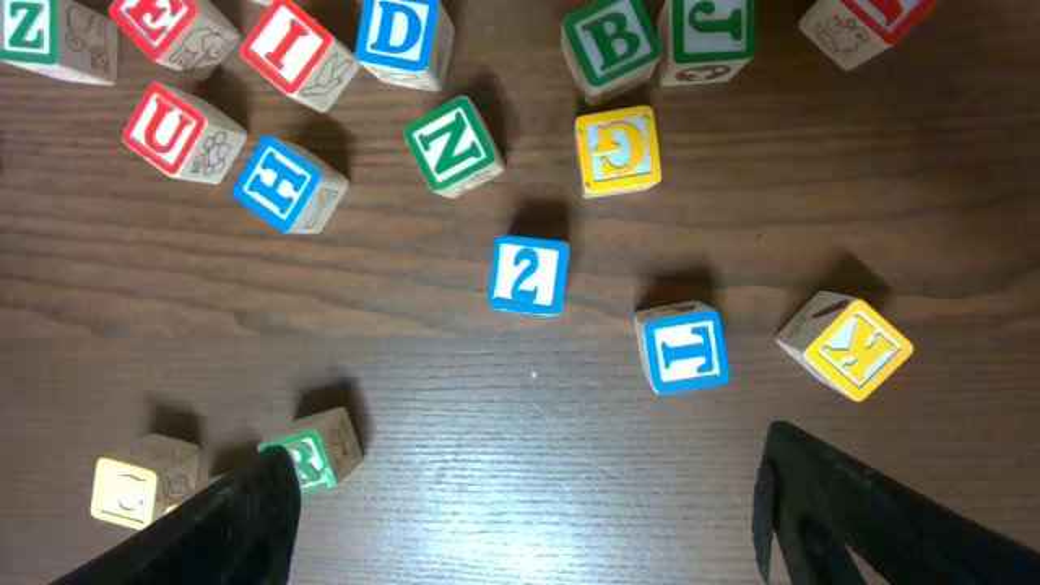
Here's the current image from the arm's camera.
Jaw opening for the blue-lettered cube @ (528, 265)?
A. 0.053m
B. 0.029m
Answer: B
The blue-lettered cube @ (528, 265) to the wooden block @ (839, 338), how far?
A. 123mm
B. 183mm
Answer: A
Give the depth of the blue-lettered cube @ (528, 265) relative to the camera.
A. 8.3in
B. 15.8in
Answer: A
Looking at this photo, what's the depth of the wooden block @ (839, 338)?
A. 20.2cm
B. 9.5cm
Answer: A
